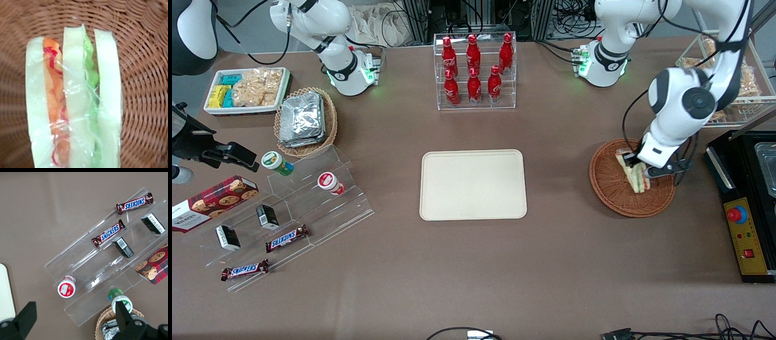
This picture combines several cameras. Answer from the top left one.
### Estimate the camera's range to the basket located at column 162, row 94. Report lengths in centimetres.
28.3 centimetres

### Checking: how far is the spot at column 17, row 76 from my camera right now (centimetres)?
30.6 centimetres

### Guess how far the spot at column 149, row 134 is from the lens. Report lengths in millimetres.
291 millimetres

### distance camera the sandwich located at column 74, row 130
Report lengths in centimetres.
11.8 centimetres

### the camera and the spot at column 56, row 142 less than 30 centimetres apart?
yes

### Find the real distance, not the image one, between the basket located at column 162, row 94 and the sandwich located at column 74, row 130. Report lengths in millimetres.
186 millimetres

